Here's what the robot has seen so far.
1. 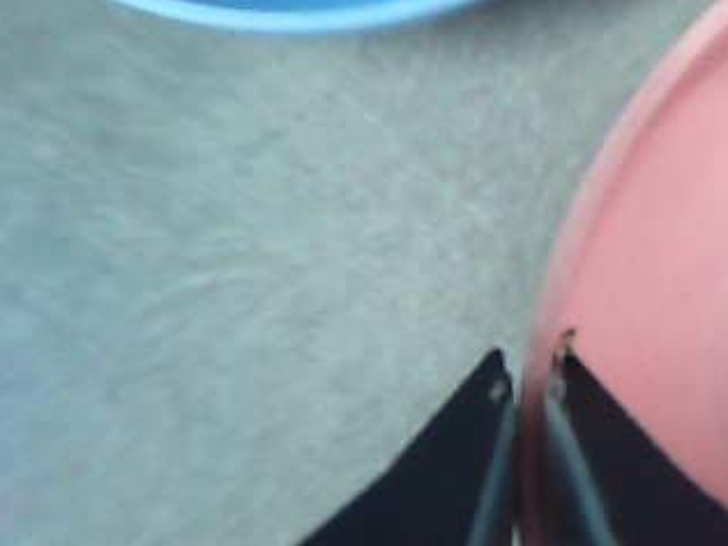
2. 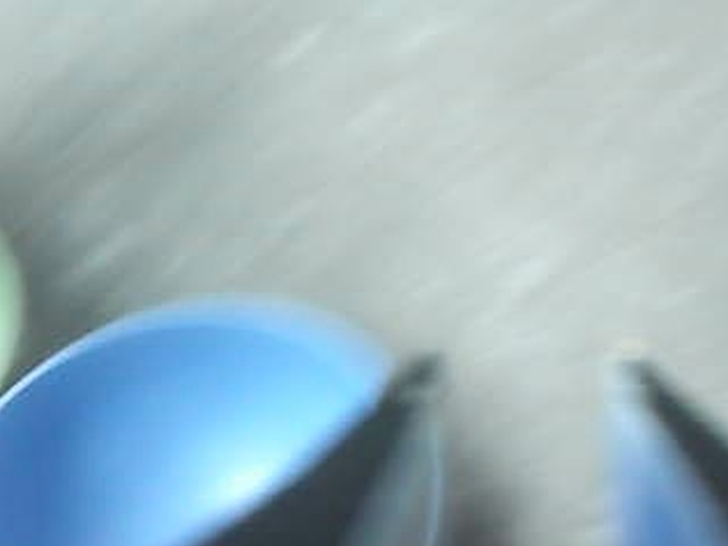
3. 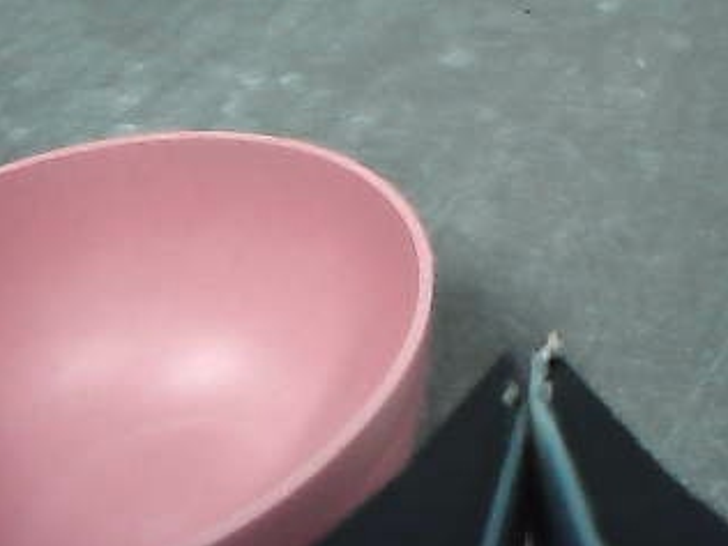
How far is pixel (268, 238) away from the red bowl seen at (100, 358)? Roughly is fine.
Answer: about 2 inches
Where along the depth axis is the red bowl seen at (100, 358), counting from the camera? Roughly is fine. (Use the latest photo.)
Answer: about 12 inches
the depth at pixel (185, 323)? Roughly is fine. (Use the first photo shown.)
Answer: about 9 inches
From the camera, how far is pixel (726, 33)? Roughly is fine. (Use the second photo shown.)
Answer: about 22 inches
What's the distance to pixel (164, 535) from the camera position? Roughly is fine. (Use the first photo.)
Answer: about 10 inches
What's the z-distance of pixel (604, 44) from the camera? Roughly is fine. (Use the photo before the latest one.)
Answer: about 22 inches
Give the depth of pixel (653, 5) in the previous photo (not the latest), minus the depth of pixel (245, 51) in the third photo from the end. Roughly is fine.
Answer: 13 inches
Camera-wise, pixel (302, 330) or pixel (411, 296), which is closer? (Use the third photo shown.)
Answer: pixel (411, 296)
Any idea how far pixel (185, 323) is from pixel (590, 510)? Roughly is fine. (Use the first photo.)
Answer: about 6 inches
